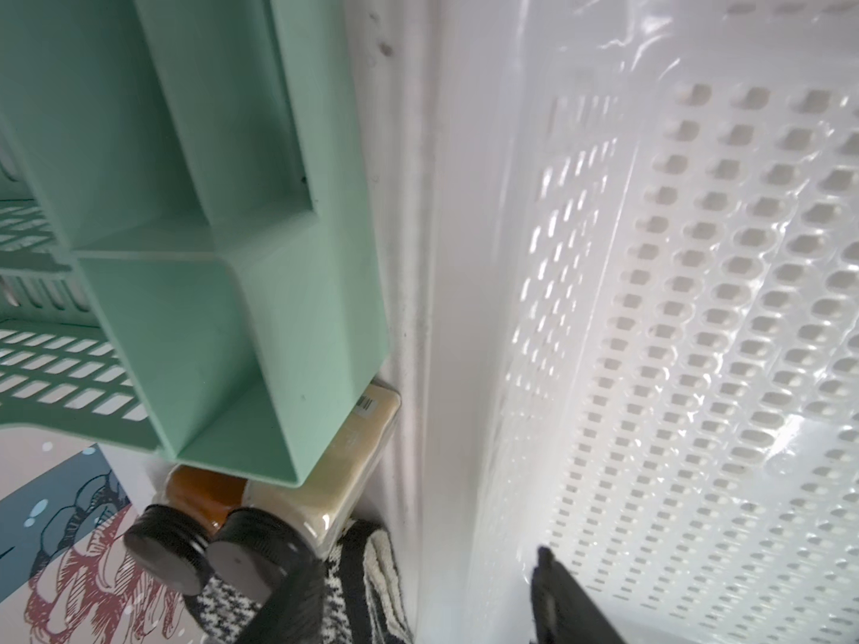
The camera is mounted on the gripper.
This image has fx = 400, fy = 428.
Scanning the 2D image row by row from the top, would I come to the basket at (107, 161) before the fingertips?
Yes.

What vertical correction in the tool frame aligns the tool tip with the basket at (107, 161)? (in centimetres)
The gripper should go 8 centimetres up.

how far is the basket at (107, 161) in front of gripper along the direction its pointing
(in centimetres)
That'd be 7 centimetres.

